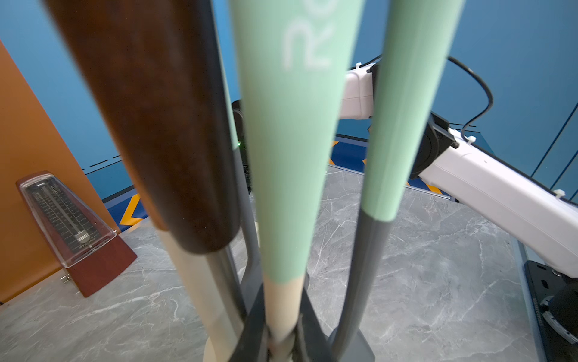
Along the viewing direction, how far away is pixel 60,298? Round it. -> 0.36 m.
Along the viewing direction, how far away is pixel 443,226? Round it. -> 0.44 m.
Along the viewing direction, how far away is pixel 468,256? Round it. -> 0.38 m.
Along the viewing direction, how far away is pixel 260,318? Round it. -> 0.07 m.
Along the viewing direction, how far away is pixel 449,150? Round it. -> 0.24 m.
